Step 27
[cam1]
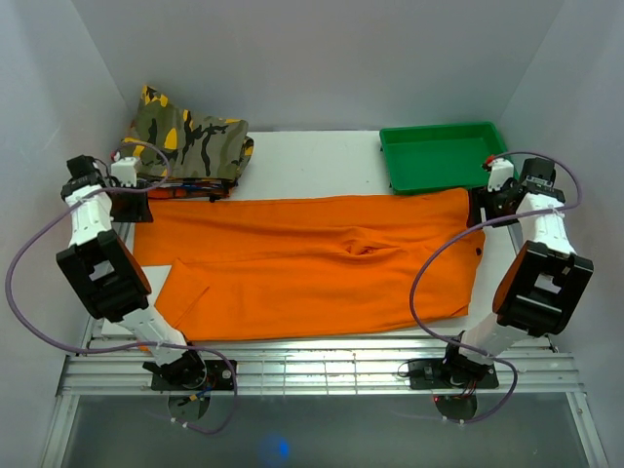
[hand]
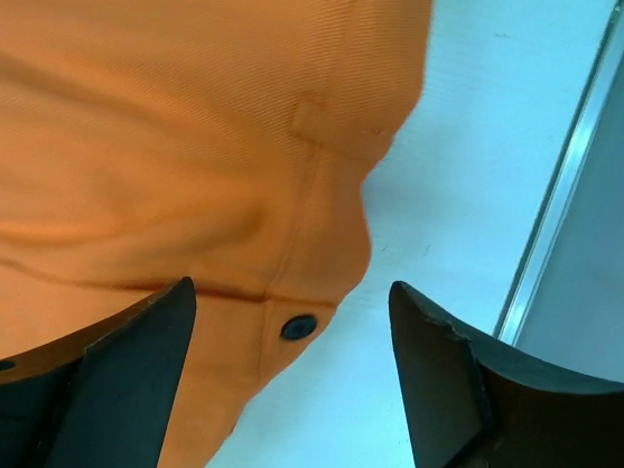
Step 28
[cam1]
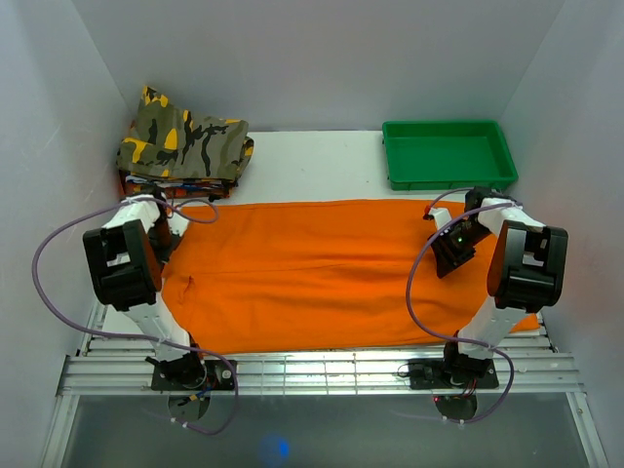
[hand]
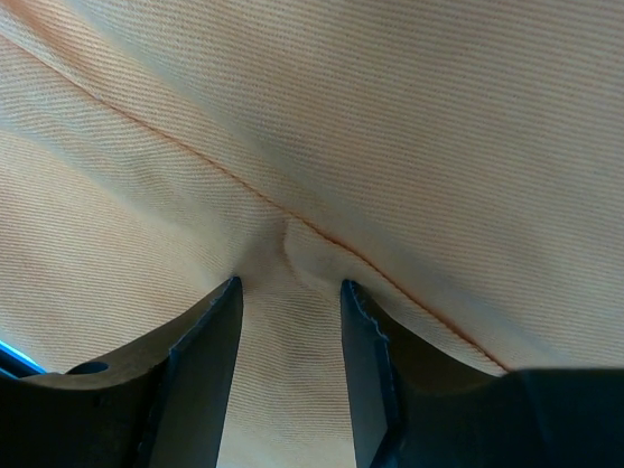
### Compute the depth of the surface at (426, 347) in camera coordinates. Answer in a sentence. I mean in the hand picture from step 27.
The z-distance from the camera to the surface at (426, 347) is 10.4 centimeters.

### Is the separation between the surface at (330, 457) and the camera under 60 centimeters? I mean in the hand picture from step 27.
Yes.

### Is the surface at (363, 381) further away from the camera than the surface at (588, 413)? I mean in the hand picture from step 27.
Yes.

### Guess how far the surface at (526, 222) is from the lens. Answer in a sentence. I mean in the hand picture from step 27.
The surface at (526, 222) lies at roughly 24.4 centimeters from the camera.

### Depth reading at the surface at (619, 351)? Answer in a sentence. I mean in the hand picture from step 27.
The distance between the lens and the surface at (619, 351) is 21.7 centimeters.

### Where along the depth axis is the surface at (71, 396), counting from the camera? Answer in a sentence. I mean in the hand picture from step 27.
The scene depth at the surface at (71, 396) is 7.0 centimeters.

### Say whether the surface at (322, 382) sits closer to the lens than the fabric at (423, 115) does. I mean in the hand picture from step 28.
No.

